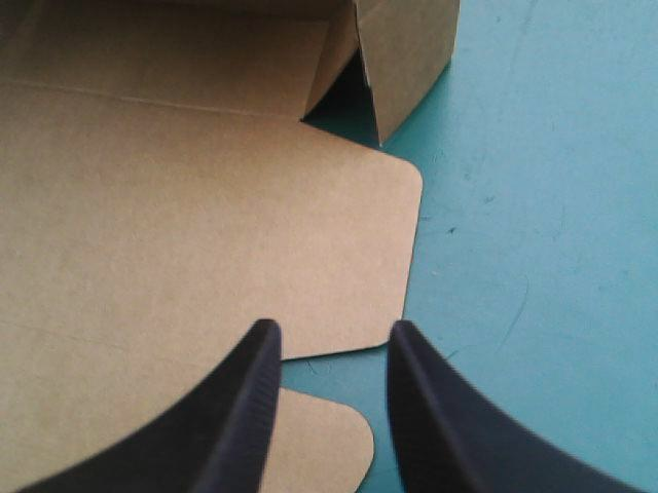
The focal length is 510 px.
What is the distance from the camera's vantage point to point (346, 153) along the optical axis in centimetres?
36.1

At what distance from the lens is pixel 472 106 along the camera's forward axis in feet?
1.207

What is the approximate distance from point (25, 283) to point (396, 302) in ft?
0.802

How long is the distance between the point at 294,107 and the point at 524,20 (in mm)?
191

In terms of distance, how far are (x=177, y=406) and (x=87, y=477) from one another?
0.021 m

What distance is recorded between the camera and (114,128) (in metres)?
0.390

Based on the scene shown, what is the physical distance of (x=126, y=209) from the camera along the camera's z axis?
36.0cm

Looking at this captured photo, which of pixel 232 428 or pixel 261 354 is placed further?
pixel 261 354

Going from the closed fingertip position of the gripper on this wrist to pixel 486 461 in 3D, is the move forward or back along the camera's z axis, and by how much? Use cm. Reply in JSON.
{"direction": "back", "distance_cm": 5.6}

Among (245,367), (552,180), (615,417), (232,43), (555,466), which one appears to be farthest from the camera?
(232,43)

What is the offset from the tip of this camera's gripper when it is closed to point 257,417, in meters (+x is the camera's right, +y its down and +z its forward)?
(-0.014, 0.003, -0.030)

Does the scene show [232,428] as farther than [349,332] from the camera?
No

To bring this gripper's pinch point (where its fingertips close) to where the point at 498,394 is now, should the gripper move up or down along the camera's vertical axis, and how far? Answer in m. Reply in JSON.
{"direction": "down", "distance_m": 0.064}

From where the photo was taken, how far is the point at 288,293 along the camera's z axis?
1.056ft

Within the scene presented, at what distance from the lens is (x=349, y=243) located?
33.2 cm

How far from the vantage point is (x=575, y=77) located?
369 millimetres

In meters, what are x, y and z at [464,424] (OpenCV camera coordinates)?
(0.021, 0.030, 0.077)

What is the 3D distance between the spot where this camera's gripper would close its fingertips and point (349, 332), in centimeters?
18.8

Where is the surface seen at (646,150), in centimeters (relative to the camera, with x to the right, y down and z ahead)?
(21.2, -4.8, 34.1)

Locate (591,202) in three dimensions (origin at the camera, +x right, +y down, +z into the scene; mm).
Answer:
(170, -13, 329)

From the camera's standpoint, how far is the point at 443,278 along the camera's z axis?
316mm

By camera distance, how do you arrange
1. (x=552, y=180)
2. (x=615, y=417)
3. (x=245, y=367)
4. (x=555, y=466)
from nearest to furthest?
1. (x=555, y=466)
2. (x=245, y=367)
3. (x=615, y=417)
4. (x=552, y=180)

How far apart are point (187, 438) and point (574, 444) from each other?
0.873 feet

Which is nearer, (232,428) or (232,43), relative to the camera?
(232,428)

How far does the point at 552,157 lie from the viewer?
345 mm

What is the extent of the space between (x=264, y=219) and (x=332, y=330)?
0.296 feet

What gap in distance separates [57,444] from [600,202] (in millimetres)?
360
